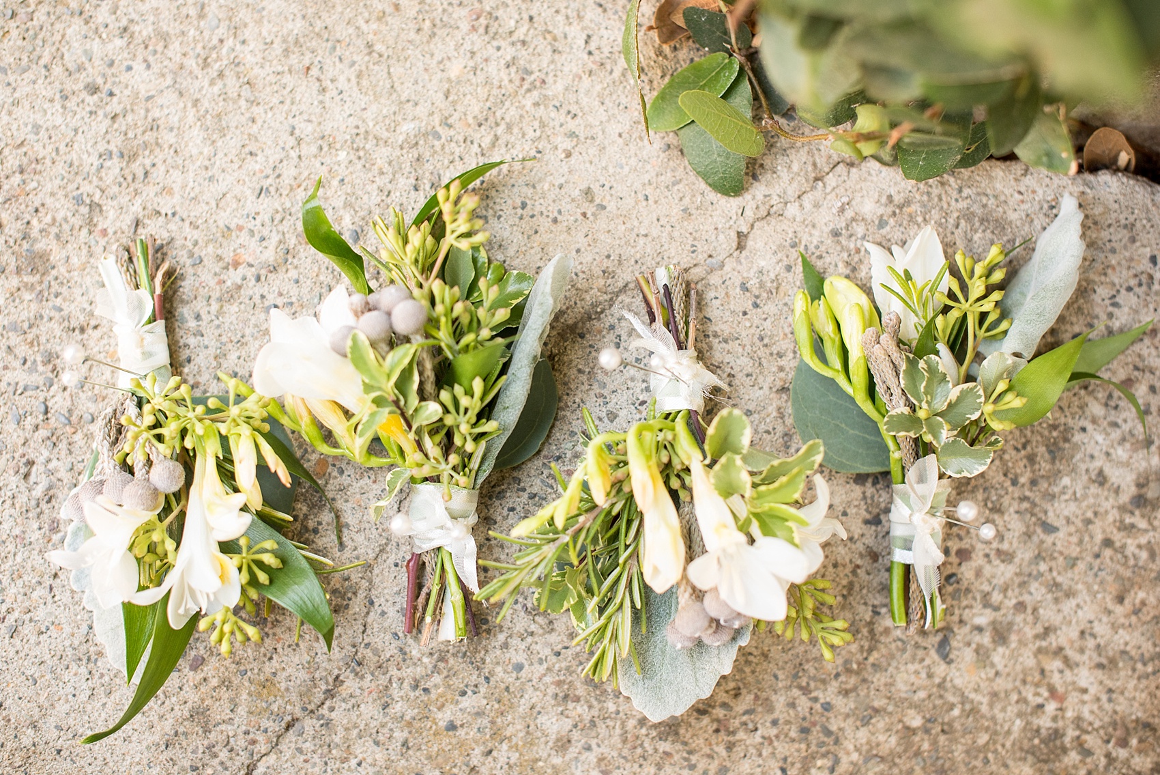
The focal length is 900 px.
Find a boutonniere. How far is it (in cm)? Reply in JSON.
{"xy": [180, 501], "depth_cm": 25.4}
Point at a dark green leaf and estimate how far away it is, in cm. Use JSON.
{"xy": [155, 666], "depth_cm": 25.0}
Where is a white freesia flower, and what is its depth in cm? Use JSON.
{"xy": [198, 559], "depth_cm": 23.4}
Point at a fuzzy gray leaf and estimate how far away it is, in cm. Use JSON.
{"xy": [525, 354], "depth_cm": 24.2}
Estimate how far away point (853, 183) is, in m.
0.28
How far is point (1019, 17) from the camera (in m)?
0.14
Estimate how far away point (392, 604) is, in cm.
27.5
